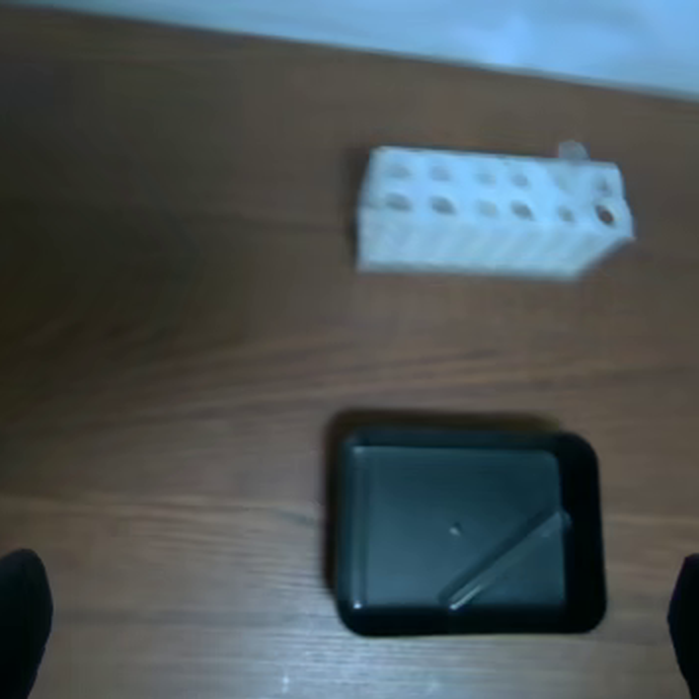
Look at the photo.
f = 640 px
Compared with the fingertips, the white perforated block sits off to the side by 0.059 meters right.
The straight-line distance between the gripper tips and the black tray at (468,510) is 0.388 meters.
